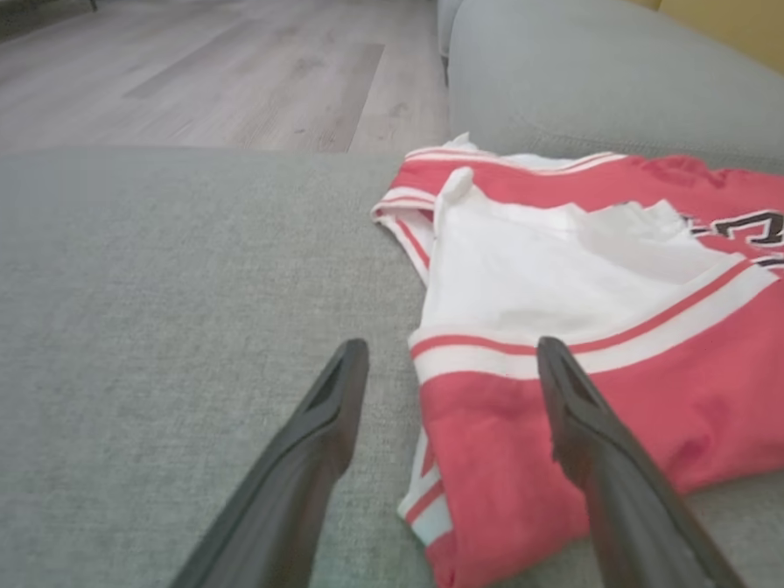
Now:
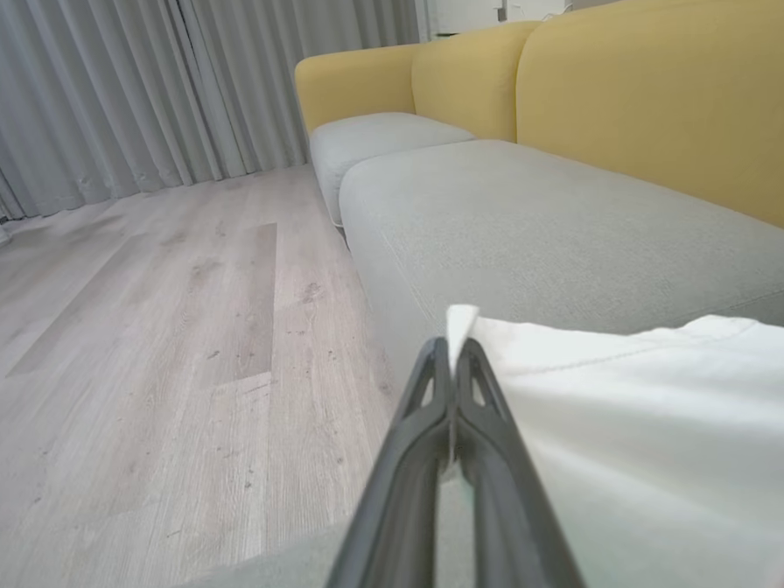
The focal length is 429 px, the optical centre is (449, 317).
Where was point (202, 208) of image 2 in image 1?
[318, 13]
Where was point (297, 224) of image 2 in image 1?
[404, 51]
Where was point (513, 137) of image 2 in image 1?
[654, 5]
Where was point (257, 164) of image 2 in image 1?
out of view
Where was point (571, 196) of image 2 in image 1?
[684, 48]
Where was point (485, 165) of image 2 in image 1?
[611, 12]
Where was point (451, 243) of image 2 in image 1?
[549, 47]
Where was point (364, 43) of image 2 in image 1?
out of view
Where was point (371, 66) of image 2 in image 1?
out of view
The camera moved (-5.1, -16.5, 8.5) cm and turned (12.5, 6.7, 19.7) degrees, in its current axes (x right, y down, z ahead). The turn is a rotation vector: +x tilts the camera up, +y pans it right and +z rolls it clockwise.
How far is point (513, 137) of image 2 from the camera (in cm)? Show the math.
In image 1: (654, 5)
Lens distortion: too large to triangulate
Estimated depth ≈ 142.7 cm
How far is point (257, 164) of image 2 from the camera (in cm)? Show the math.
In image 1: out of view, so can't triangulate
Estimated depth ≈ 303.3 cm
